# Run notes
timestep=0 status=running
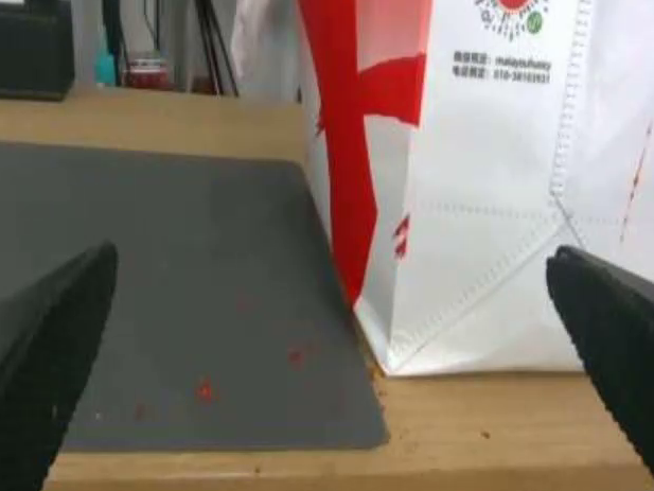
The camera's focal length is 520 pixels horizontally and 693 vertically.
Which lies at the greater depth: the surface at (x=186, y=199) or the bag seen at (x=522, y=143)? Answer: The surface at (x=186, y=199)
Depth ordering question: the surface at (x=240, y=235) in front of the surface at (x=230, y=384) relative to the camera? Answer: No
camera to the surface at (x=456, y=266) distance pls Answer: 32.2 cm
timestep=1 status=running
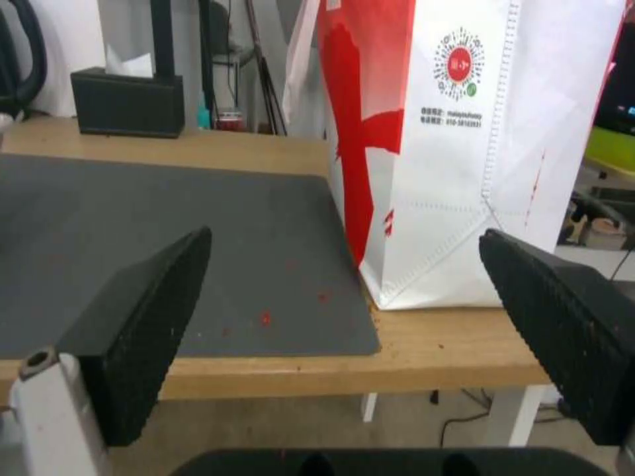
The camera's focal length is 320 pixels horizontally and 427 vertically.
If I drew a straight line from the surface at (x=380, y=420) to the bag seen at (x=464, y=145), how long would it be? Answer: 114.0 cm
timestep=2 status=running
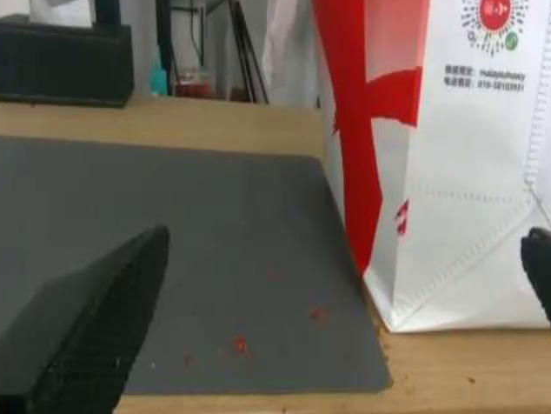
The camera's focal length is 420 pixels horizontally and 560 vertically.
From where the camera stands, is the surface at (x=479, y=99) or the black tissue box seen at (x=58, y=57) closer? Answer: The surface at (x=479, y=99)
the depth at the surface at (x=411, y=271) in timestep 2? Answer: 31.4 cm
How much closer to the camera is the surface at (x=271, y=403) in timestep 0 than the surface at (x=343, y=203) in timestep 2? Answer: 6.6 cm
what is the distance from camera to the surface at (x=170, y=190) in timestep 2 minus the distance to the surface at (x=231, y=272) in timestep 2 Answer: 12.9 cm
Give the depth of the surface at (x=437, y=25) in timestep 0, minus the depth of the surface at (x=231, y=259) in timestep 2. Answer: -12.1 cm
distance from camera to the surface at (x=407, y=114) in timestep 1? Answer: 28.3 cm
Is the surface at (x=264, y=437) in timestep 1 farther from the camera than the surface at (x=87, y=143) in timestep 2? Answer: Yes
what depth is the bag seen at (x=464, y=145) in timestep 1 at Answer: 28.8 cm
